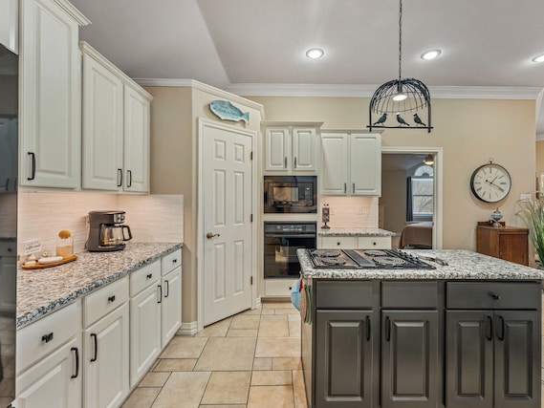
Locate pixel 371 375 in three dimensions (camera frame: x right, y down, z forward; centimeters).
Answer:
(59, 101, 163)

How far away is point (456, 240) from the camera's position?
4.05m

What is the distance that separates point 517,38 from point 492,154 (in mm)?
1789

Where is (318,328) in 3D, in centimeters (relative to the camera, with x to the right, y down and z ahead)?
(28, 73, 164)

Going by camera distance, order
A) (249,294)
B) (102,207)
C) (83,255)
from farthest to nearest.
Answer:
(249,294), (102,207), (83,255)

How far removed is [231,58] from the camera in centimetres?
326

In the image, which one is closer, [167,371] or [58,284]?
[58,284]

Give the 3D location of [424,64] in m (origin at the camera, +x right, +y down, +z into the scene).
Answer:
(1.83, -1.68, 3.31)

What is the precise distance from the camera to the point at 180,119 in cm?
287

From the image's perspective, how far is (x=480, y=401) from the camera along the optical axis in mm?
1609

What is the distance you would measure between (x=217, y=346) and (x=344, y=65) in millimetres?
3386

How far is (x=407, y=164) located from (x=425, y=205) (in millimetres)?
1363

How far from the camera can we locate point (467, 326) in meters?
1.63

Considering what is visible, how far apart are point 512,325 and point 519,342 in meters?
0.11

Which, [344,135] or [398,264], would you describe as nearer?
[398,264]

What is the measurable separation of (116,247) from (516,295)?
9.39 ft

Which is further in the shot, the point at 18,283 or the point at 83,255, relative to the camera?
the point at 83,255

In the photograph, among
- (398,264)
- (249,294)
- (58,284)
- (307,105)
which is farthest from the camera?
(307,105)

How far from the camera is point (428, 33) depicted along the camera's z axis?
106 inches

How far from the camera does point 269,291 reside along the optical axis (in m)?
3.61

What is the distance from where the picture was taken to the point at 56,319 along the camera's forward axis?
1.27 metres

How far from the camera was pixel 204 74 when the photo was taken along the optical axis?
11.3 ft

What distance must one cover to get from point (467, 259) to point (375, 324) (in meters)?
0.92
